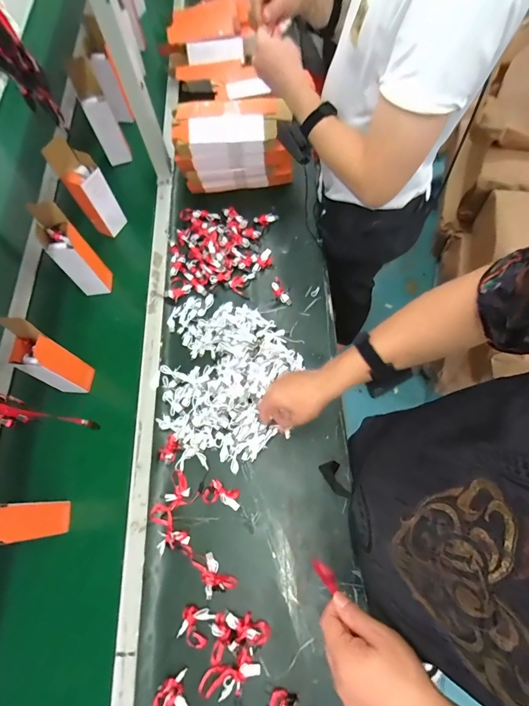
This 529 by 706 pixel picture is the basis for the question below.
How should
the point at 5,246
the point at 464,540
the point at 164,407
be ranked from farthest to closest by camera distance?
the point at 5,246 → the point at 164,407 → the point at 464,540

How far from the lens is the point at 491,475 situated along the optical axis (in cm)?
27.3

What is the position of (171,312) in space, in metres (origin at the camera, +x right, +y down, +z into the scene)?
(-0.228, -0.099, 0.861)

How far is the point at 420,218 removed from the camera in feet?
2.693

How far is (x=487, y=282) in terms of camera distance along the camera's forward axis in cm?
37.4

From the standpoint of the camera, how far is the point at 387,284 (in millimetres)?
1633

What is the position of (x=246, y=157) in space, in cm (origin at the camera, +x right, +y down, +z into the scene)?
(-4.6, -48.7, 88.0)

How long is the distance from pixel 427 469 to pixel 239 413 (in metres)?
0.437

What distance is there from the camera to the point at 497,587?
24.4 cm

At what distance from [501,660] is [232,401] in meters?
0.512

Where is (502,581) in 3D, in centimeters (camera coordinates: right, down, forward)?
(16.3, 15.7, 24.2)

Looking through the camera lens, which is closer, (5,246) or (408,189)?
(408,189)

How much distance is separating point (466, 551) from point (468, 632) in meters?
0.060

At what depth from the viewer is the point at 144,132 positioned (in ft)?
2.981

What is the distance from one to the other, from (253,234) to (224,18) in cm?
75.7

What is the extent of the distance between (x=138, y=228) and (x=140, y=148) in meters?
0.233

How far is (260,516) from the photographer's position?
2.264 ft

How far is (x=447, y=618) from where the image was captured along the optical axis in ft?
0.951

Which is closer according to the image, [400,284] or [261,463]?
[261,463]

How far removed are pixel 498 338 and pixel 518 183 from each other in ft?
3.503

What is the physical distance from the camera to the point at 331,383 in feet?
1.699

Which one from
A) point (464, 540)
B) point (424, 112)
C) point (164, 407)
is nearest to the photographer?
point (464, 540)

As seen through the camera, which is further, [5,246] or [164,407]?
[5,246]
